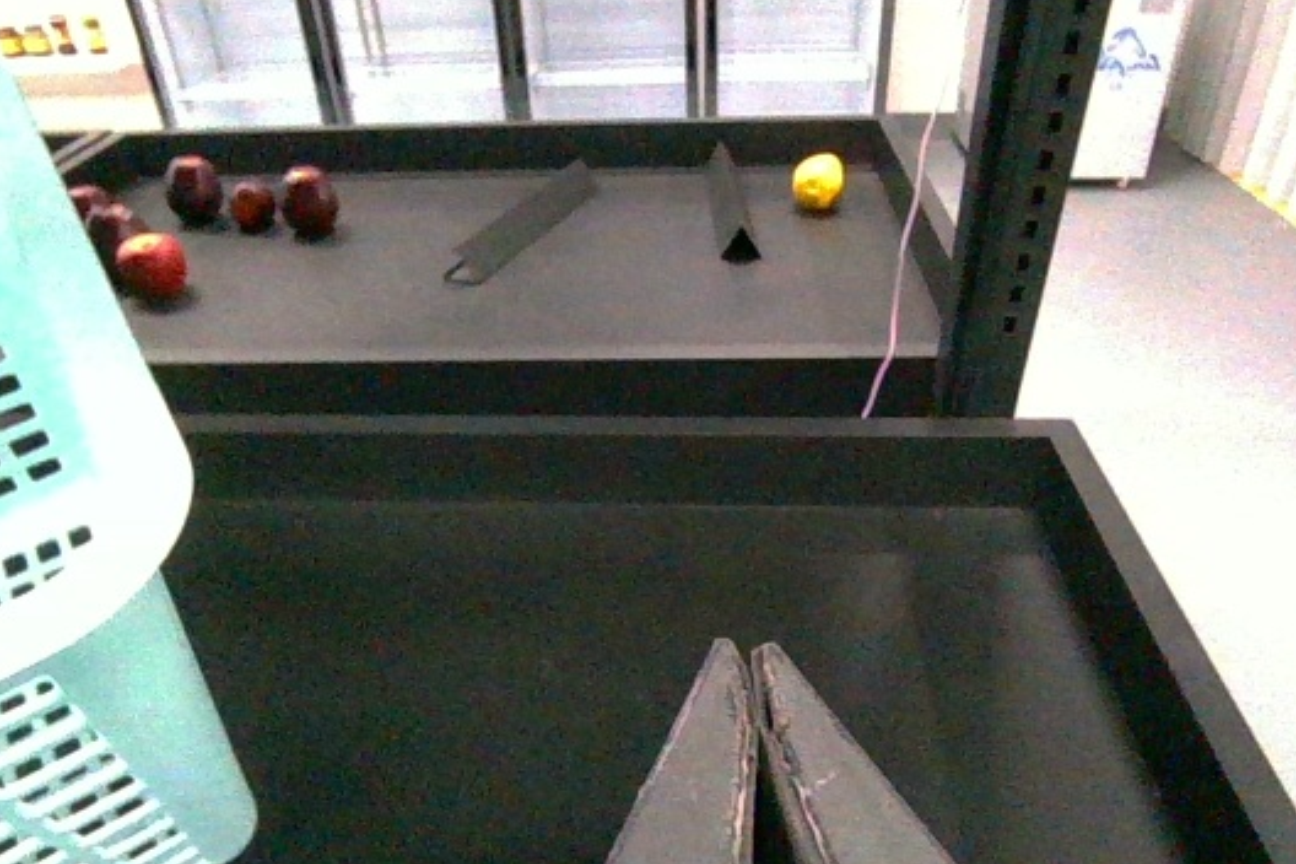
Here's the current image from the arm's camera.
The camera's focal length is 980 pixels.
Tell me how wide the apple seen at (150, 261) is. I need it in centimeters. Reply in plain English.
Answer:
Roughly 7.6 centimeters.
